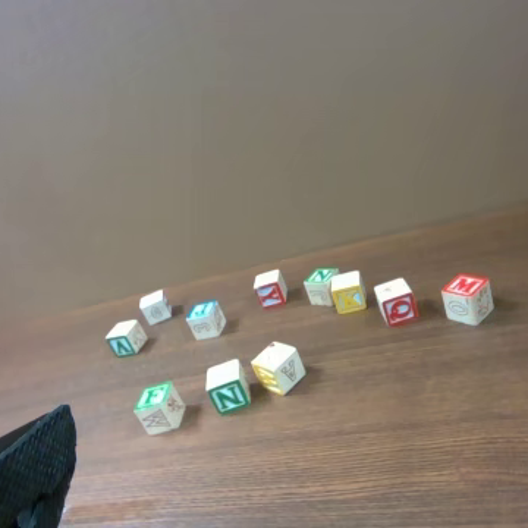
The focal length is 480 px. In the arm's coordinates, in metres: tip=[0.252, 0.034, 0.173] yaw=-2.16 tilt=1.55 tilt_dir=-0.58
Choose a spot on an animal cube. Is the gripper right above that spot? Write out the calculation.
Animal cube: at (277, 365)
Where the gripper would land: below the picture
Gap right in the picture ~ -0.078 m
Gap up in the picture ~ 0.250 m
Picture right, in the arm's axes = (cos(yaw), sin(yaw)) = (cos(-2.16), sin(-2.16)) = (-0.556, -0.831)
Picture up, in the arm's axes = (-sin(yaw), cos(yaw)) = (0.831, -0.556)
Move = gap right * picture right + gap up * picture up = -0.078 * (-0.556, -0.831) + 0.250 * (0.831, -0.556) = (0.251, -0.074) m
Goal = tip + move = (0.252, 0.034) + (0.251, -0.074) = (0.503, -0.040) m
Distance to move = sqrt(0.251**2 + (-0.074)**2) = 0.262 m
Lined up (within 0.02 m)? 0.262 >= 0.02, so no
